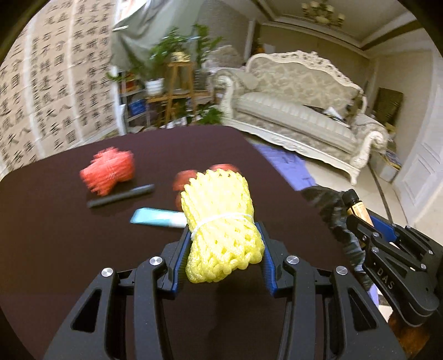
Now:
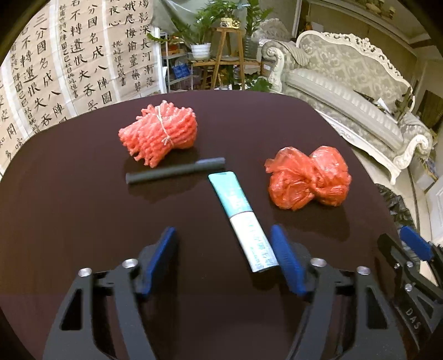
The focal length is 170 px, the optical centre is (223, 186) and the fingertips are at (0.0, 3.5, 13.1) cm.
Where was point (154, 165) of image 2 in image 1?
[106, 194]
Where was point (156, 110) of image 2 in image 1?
[104, 154]
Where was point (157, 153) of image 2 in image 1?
[106, 185]
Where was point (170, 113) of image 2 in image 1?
[114, 156]
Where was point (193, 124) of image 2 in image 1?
[131, 163]
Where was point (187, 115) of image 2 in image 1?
[126, 156]
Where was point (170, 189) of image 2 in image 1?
[116, 209]
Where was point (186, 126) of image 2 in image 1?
[125, 164]
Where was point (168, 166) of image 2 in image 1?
[114, 193]
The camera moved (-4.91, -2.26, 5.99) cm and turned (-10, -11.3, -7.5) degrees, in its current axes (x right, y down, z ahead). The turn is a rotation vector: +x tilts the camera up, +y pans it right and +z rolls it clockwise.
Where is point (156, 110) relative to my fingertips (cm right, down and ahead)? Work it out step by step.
In image 1: (104, 154)
Lens distortion: too large to triangulate
Estimated depth ≈ 13.6 cm
Right of the camera ≈ -6.2 cm
Down from the camera ≈ -7.0 cm
From the fingertips = (right, down, depth) − fingertips = (-6.2, -7.0, 13.6) − (0.0, 3.5, 13.1) = (-6.2, -10.5, 0.5) cm
Is that point where the fingertips would close? no
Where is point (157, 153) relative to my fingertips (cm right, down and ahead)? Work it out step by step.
In image 1: (106, 185)
Lens distortion: too large to triangulate
Estimated depth ≈ 13.7 cm
Right of the camera ≈ -5.8 cm
Down from the camera ≈ -2.9 cm
From the fingertips = (right, down, depth) − fingertips = (-5.8, -2.9, 13.7) − (0.0, 3.5, 13.1) = (-5.8, -6.4, 0.6) cm
Is that point where the fingertips would close? no
